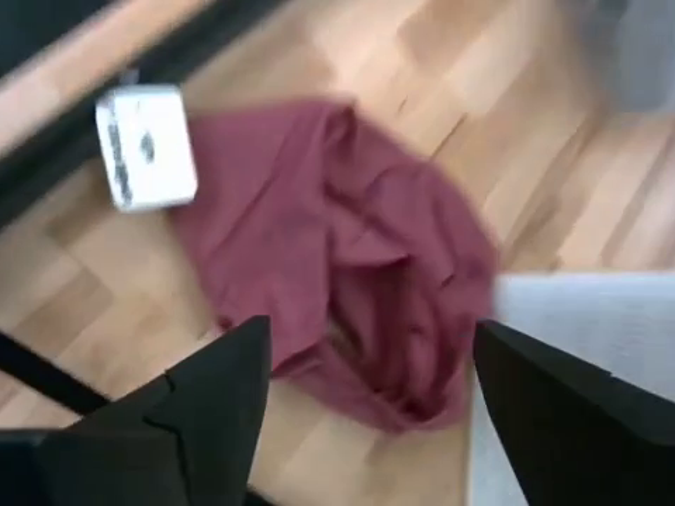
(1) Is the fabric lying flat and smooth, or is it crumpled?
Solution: It is crumpled, with loose folds and creases.
(2) How much further from the camera does the point at <612, 346> appear to be than the small white tag @ <146, 145> in centimeters? Number only.
Solution: 6.0
(3) Report the depth value at the point at <533, 345>. Give it in centimeters. Number only.
Solution: 8.8
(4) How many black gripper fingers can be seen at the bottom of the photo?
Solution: Two black gripper fingers can be seen.
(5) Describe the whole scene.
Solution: A rumpled dark red cloth lies on a light wooden surface, between the two black fingers of a gripper. A small white object with dark markings is at the cloth's upper left, and a pale sheet with faint rows of marks is at the lower right. There are dark bars on the left and a blurry grey object in the top right corner.
